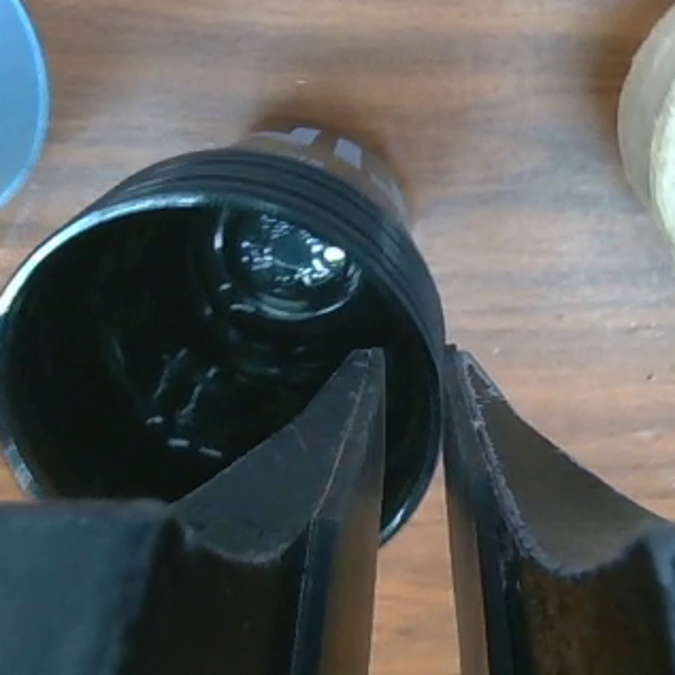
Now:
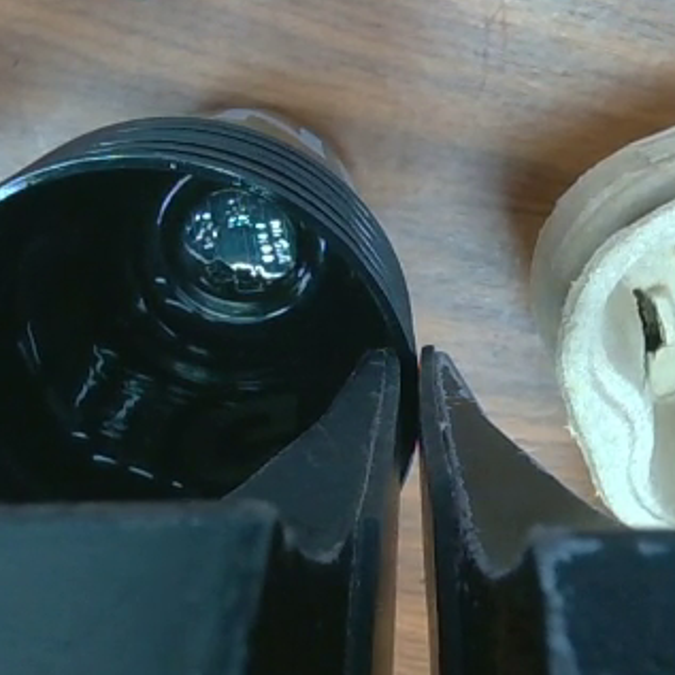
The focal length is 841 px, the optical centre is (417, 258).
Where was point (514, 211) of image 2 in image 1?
[597, 92]
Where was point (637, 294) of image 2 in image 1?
out of view
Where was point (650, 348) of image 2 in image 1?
out of view
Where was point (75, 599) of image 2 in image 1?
on the gripper
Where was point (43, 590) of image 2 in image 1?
on the gripper
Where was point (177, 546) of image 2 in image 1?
on the gripper
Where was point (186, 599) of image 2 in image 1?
on the gripper
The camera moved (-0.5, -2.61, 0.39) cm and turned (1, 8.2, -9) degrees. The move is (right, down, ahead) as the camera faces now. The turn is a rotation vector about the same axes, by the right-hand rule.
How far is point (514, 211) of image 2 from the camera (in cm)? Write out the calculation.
Match in image 1: (597, 92)
Lens distortion: small
Corrected for the turn = (597, 92) rotated by (-1, -8.2, 9) degrees = (496, 131)
Shift in y = 131 - 211 = -80 px
Pixels from centre = 131 - 258 = -127 px
Depth = (focal length · move down - pixels from centre · move ahead) / shift = (841 · (-2.61) - (-127) · 0.39) / (-80) = (-2195.01 - (-49.53)) / (-80) = -2145.48 / (-80) = 26.8 cm
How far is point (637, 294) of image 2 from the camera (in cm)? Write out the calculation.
Match in image 1: out of view, so can't triangulate
Depth ≈ 23.3 cm
